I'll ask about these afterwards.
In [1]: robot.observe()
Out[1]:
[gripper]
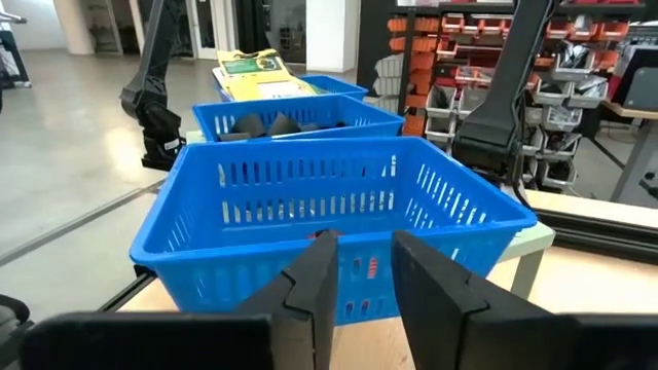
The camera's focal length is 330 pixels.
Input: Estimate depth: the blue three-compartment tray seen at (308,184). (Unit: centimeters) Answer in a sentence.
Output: Seen from the camera, the blue three-compartment tray seen at (308,184) lies at a depth of 22.2 centimeters.
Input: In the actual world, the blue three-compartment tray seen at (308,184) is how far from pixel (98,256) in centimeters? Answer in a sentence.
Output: Pixel (98,256) lies at a distance from the blue three-compartment tray seen at (308,184) of about 189.2 centimeters.
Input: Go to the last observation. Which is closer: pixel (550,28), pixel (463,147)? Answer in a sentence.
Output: Comparing pixel (550,28) and pixel (463,147), the smaller distance from the camera belongs to pixel (463,147).
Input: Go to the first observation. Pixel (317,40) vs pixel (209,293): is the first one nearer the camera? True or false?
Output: False
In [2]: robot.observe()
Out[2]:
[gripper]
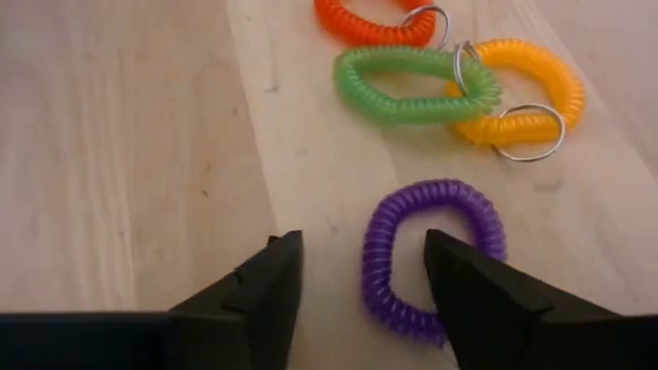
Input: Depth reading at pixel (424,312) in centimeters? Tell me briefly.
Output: The z-distance from the camera to pixel (424,312) is 9.5 centimeters.
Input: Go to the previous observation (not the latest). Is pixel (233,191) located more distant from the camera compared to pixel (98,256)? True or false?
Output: False
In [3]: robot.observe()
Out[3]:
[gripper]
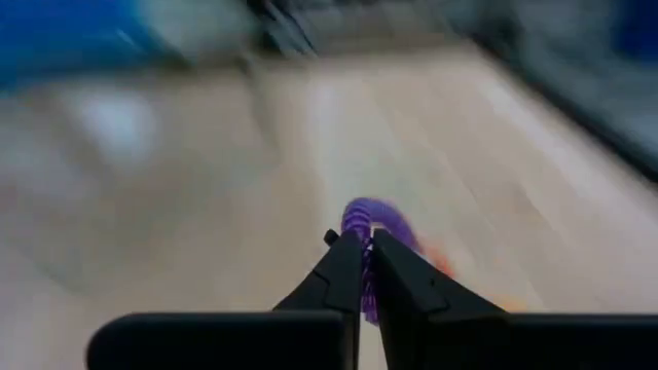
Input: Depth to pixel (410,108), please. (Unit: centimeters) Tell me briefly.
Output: Pixel (410,108) sits 39.7 centimeters from the camera.
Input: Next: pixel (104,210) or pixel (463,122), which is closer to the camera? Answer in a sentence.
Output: Of pixel (463,122) and pixel (104,210), the one nearer the lens is pixel (104,210).
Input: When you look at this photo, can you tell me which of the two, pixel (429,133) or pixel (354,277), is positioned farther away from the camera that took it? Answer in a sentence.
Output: Between pixel (429,133) and pixel (354,277), the one lying at greater depth is pixel (429,133).
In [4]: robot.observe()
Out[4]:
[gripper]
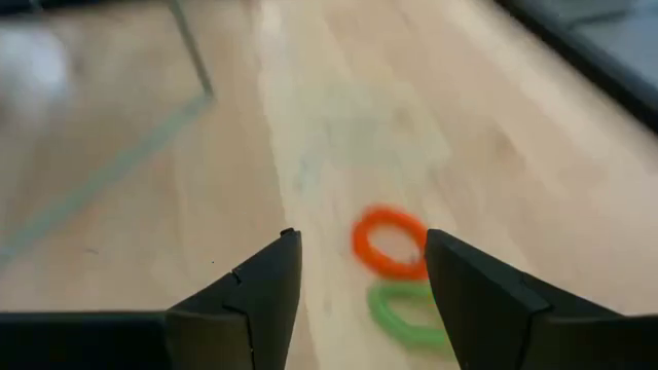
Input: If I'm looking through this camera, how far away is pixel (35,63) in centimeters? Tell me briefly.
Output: Pixel (35,63) is at a depth of 36.3 centimeters.
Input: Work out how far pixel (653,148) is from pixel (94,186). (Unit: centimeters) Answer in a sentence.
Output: The real-world distance between pixel (653,148) and pixel (94,186) is approximately 44.3 centimeters.
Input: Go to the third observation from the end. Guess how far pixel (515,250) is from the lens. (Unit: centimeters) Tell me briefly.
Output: Pixel (515,250) lies at roughly 10.9 centimeters from the camera.
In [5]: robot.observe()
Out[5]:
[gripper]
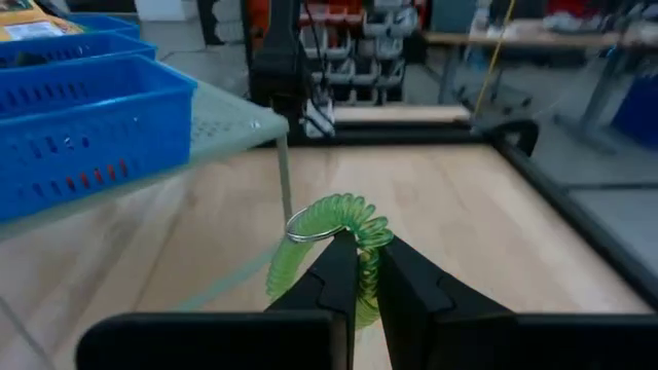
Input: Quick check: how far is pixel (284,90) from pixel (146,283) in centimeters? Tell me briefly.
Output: The distance from pixel (284,90) to pixel (146,283) is 33.9 centimeters.
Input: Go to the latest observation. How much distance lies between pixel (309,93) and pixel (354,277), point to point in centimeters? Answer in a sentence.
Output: The segment joining pixel (309,93) and pixel (354,277) has a length of 51.7 centimeters.
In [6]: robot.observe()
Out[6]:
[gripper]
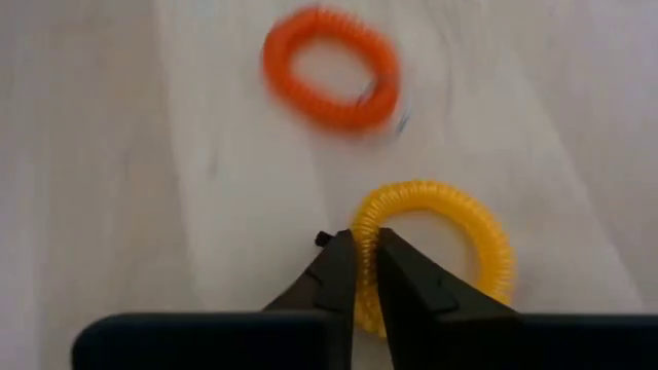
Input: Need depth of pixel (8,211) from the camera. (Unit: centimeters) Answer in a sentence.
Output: By my estimate, pixel (8,211) is 9.2 centimeters from the camera.
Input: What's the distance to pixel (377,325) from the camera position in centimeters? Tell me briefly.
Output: The camera's distance to pixel (377,325) comes out to 8.9 centimeters.
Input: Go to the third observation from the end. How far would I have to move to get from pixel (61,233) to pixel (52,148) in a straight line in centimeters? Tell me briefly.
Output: The Euclidean distance from pixel (61,233) to pixel (52,148) measures 9.7 centimeters.
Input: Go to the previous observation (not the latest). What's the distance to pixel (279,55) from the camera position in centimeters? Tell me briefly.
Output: Pixel (279,55) has a depth from the camera of 49.8 centimeters.
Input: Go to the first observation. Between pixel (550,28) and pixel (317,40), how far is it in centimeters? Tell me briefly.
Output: The 3D distance between pixel (317,40) and pixel (550,28) comes to 389.7 centimeters.
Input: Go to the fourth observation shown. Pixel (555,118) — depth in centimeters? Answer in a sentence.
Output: Seen from the camera, pixel (555,118) lies at a depth of 29.0 centimeters.
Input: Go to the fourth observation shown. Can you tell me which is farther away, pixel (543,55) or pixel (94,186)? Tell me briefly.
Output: For pixel (543,55) versus pixel (94,186), the deeper object is pixel (543,55).
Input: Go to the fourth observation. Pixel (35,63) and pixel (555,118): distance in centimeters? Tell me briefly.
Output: The 3D distance between pixel (35,63) and pixel (555,118) comes to 53.5 centimeters.
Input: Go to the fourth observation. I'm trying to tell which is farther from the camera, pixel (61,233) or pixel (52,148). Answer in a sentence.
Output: Measured from the camera, the farther of pixel (61,233) and pixel (52,148) is pixel (52,148).
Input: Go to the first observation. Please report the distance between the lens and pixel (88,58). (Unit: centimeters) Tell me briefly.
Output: The photo places pixel (88,58) at a depth of 561.0 centimeters.
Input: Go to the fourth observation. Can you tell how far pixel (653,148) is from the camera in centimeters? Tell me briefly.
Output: Pixel (653,148) appears at a camera distance of 26.4 centimeters.
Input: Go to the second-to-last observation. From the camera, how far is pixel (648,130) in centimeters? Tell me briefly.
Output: From the lens, pixel (648,130) is about 243.5 centimeters away.
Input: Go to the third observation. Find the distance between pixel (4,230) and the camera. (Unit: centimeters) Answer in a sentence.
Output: From where the picture was taken, pixel (4,230) is about 28.0 centimeters away.
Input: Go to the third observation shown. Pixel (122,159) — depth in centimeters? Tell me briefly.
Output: The distance between the lens and pixel (122,159) is 34.5 centimeters.
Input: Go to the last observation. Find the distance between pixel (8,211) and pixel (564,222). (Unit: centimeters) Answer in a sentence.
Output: A straight line from pixel (8,211) to pixel (564,222) would be 16.3 centimeters long.
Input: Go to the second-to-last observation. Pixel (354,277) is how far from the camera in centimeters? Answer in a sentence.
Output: The estimated depth of pixel (354,277) from the camera is 7.3 centimeters.
